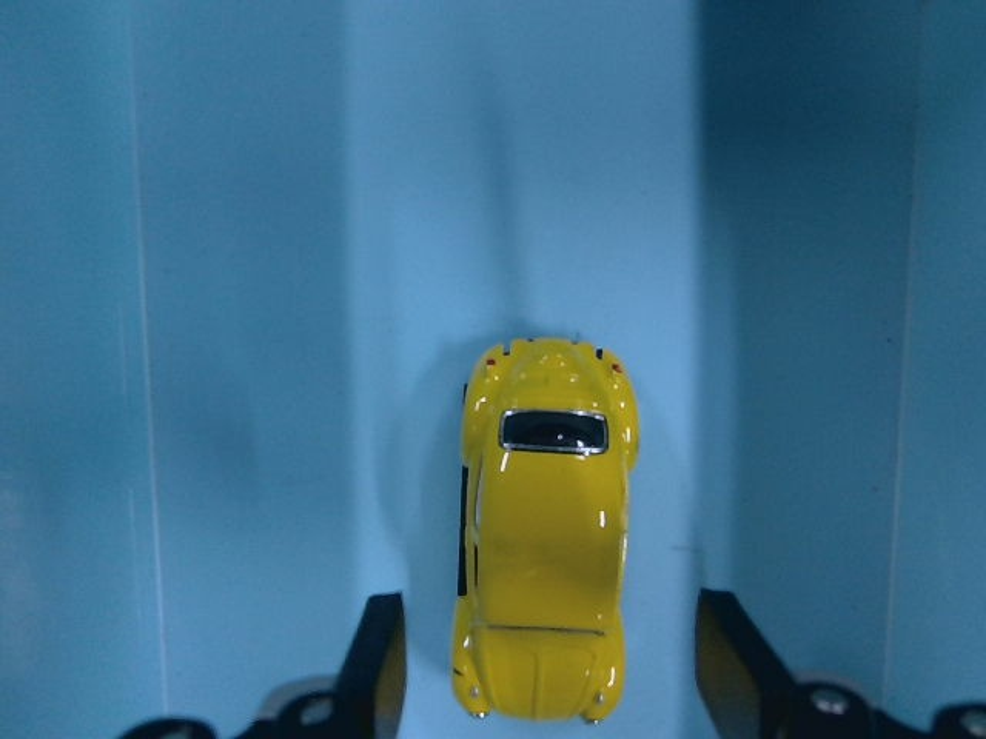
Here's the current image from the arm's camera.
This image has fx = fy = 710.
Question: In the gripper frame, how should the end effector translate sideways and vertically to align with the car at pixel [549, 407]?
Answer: 0.1 centimeters right, 4.8 centimeters up

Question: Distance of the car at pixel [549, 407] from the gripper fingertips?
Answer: around 5.2 centimeters

